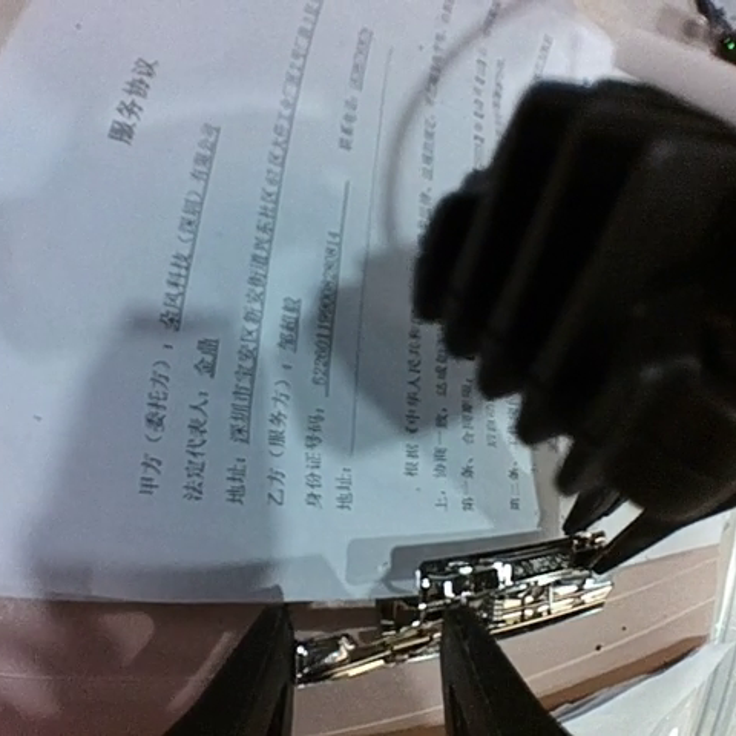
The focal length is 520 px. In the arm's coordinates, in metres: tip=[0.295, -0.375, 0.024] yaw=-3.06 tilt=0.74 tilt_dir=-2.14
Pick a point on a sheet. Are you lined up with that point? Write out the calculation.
Sheet: pixel (172, 390)
Spot straight below the gripper: (323, 599)
Gap right in the picture ≈ -0.033 m
Gap up in the picture ≈ 0.047 m
Picture right, in the arm's axes = (cos(yaw), sin(yaw)) = (cos(-3.06), sin(-3.06)) = (-0.997, -0.082)
Picture up, in the arm's axes = (-sin(yaw), cos(yaw)) = (0.082, -0.997)
Move = gap right · picture right + gap up · picture up = -0.033 · (-0.997, -0.082) + 0.047 · (0.082, -0.997) = (0.037, -0.044) m
Target = tip + move = (0.295, -0.375) + (0.037, -0.044) = (0.332, -0.419) m
Distance to move = √(0.037² + (-0.044)²) = 0.057 m
Lined up (within 0.02 m)? 0.057 ≥ 0.02, so no
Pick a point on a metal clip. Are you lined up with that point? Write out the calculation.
Metal clip: pixel (522, 589)
Spot straight below the gripper: (323, 599)
Gap right in the picture ≈ 0.049 m
Gap up in the picture ≈ -0.003 m
Picture right, in the arm's axes = (cos(yaw), sin(yaw)) = (cos(-3.06), sin(-3.06)) = (-0.997, -0.082)
Picture up, in the arm's axes = (-sin(yaw), cos(yaw)) = (0.082, -0.997)
Move = gap right · picture right + gap up · picture up = 0.049 · (-0.997, -0.082) + (-0.003) · (0.082, -0.997) = (-0.049, -0.001) m
Target = tip + move = (0.295, -0.375) + (-0.049, -0.001) = (0.246, -0.376) m
Distance to move = √((-0.049)² + (-0.001)²) = 0.049 m
Lined up (within 0.02 m)? 0.049 ≥ 0.02, so no
